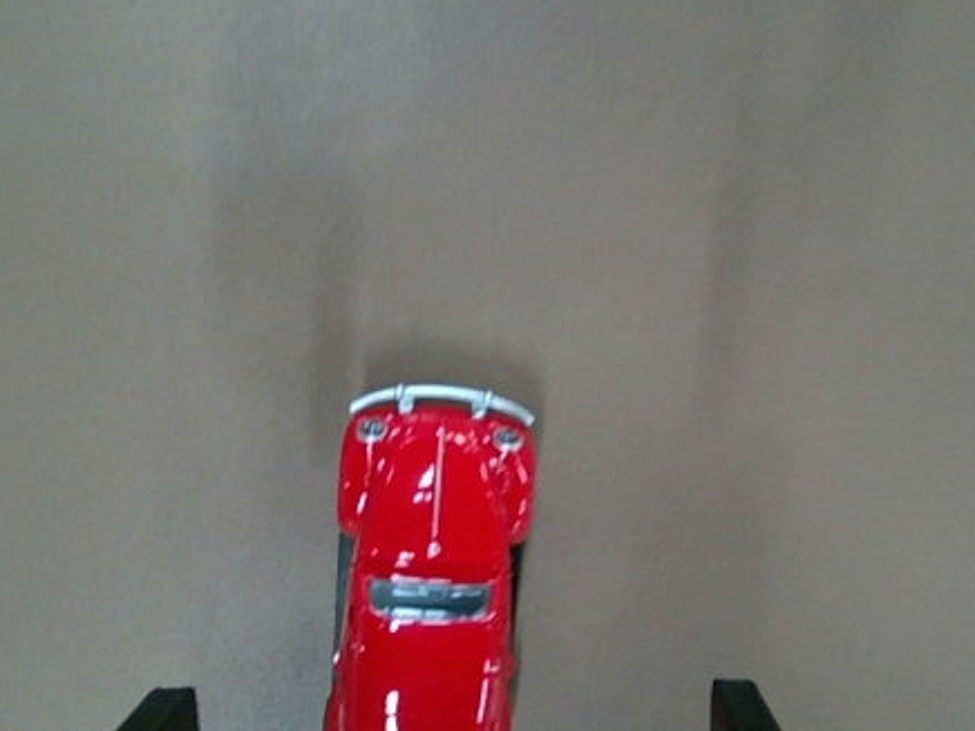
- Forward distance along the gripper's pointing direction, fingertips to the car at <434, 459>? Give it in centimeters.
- Roughly 3.5 centimeters ahead of the tips.
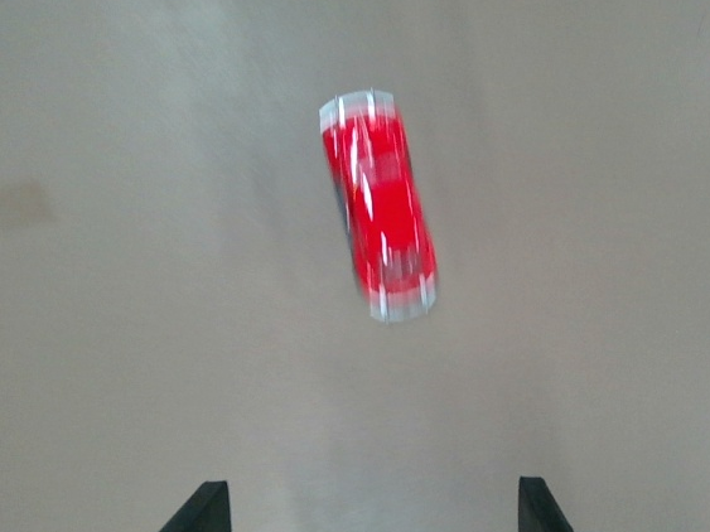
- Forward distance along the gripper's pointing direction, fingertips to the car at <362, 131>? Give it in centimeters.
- Roughly 10.4 centimeters ahead of the tips.
